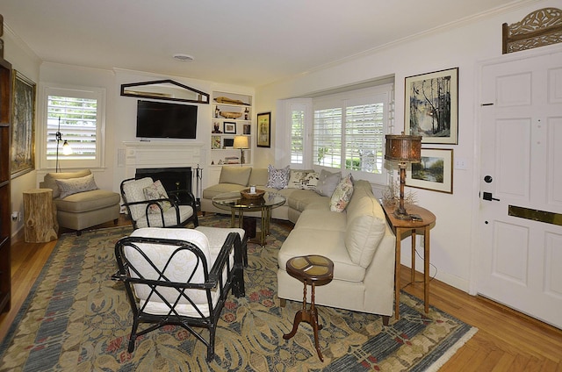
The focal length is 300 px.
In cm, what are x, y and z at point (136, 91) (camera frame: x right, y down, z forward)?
(-282, -185, 588)

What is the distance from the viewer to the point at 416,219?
8.78ft

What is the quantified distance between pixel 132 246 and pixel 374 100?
168 inches

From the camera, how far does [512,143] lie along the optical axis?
8.98 ft

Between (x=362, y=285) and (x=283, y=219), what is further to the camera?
(x=283, y=219)

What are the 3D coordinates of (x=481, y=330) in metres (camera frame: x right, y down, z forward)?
(1.63, 1.17, 2.44)

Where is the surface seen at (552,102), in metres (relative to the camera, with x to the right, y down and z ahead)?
(2.23, -0.69, 2.47)

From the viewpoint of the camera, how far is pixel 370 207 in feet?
9.11

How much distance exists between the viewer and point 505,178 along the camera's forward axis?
2805 mm

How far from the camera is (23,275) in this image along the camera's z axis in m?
3.24

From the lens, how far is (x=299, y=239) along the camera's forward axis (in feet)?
9.66

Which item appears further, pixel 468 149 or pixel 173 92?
pixel 173 92

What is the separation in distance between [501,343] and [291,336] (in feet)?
5.25

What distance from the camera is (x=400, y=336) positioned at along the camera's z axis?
2328 mm

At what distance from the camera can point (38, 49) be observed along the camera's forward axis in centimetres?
448

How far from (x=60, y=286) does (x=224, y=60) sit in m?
3.80

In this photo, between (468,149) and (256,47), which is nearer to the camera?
(468,149)

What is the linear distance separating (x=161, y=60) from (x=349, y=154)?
3.57 meters

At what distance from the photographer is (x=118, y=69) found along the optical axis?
18.2 ft

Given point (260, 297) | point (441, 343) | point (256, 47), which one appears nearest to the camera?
point (441, 343)

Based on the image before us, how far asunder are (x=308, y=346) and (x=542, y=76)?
290cm

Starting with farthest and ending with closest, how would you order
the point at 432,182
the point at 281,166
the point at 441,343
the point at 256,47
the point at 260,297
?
the point at 281,166, the point at 256,47, the point at 432,182, the point at 260,297, the point at 441,343

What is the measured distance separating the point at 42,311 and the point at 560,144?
455 centimetres
